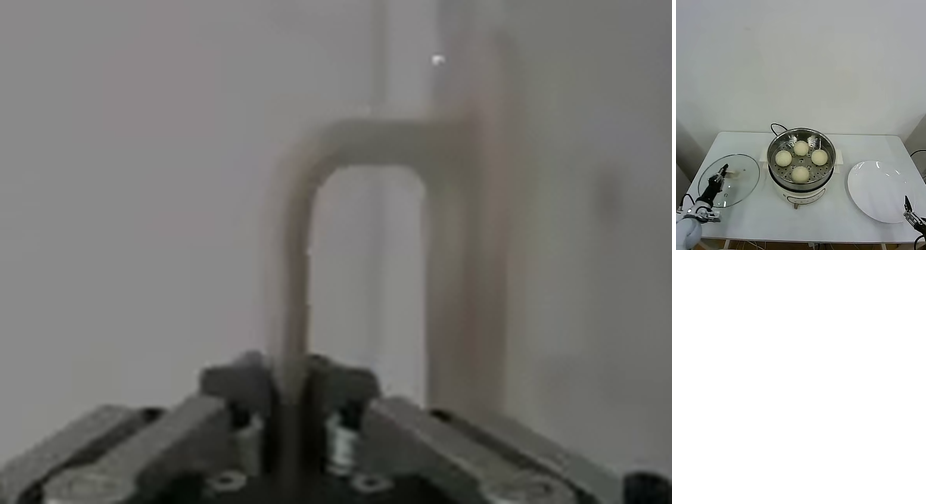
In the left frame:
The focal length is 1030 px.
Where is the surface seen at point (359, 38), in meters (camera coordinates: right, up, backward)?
(0.012, 0.114, -0.544)

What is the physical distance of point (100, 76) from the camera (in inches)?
20.24

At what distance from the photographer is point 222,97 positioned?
528 millimetres

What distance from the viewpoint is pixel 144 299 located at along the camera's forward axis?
52.1 centimetres

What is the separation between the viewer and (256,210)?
21.04 inches

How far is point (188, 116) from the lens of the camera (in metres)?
0.52

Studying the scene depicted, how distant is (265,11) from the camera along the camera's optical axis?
532 millimetres

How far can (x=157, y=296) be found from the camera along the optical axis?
52.2 cm

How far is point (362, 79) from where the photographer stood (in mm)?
545

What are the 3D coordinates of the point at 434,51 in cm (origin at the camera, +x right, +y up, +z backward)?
(4.4, 9.3, -47.6)

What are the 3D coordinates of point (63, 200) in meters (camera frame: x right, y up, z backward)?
(-0.139, 0.026, -0.511)

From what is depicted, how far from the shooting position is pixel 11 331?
0.51 m

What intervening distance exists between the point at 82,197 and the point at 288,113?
115 mm
